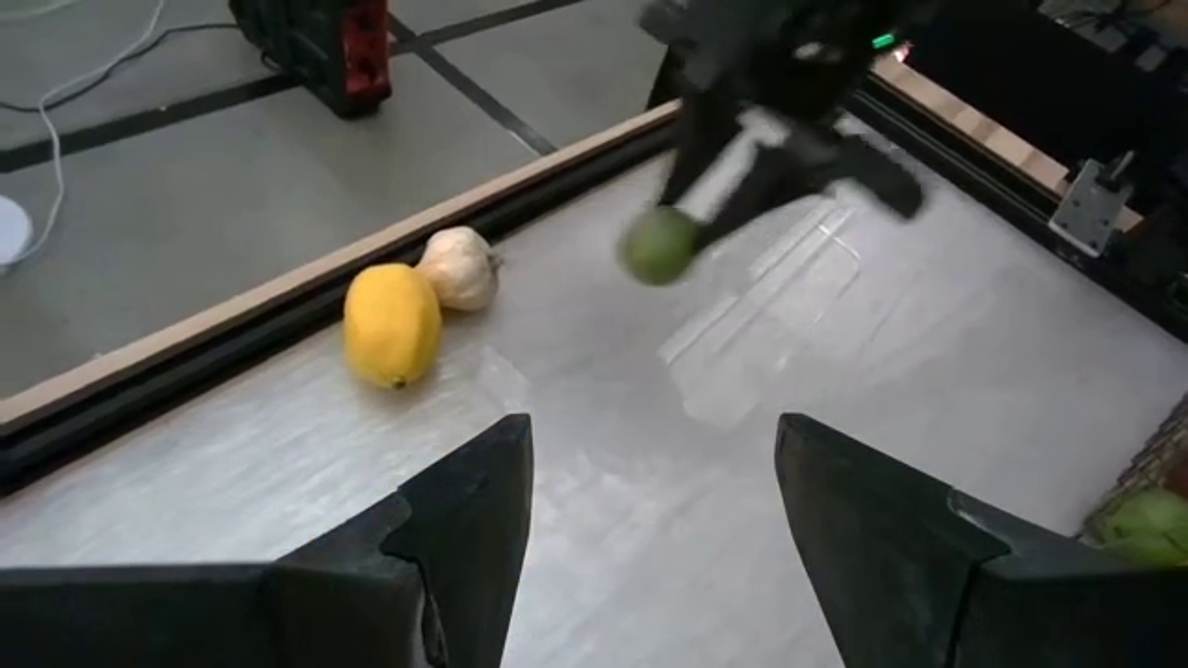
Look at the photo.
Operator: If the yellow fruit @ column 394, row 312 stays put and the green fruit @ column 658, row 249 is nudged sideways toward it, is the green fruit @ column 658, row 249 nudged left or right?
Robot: Left.
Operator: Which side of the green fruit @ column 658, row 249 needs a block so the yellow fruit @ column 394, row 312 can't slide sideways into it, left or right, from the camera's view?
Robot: Left.
